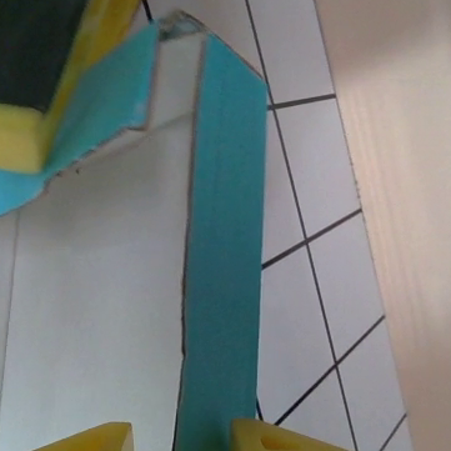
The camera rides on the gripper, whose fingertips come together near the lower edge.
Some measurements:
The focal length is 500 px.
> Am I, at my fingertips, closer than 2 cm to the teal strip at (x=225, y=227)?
No
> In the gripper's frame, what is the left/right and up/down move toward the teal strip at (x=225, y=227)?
0.8 cm to the right, then 3.8 cm up
